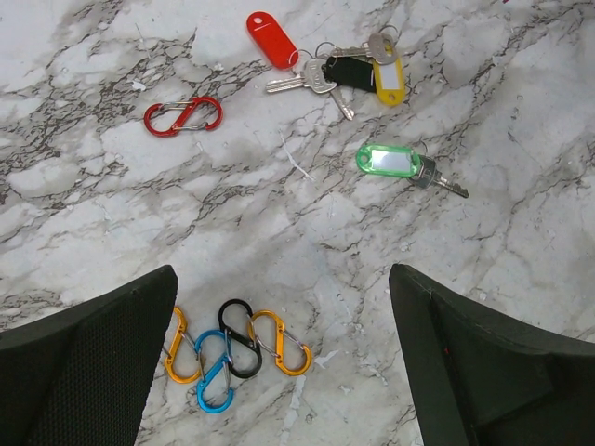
Someone named the side of the blue clip near (224, 361) that the green-tagged key near (376, 158) is on and got it right. Which side did they name, left or right? -> Right.
To get rid of the red clip near (191, 104) with a single half-width crop, which side should I cut away, right or left? -> Left.
If a horizontal line swept up the image from its bottom edge, which would it touch first, the blue clip near (224, 361) or the red tag near (270, 36)? -> The blue clip.
To slip past the red clip near (191, 104) without contact, should the gripper travel along the right or left part of the frame? -> Right.
Would a robot that believes the blue clip near (224, 361) is further left than the green-tagged key near (376, 158) in this view be mistaken? -> No.
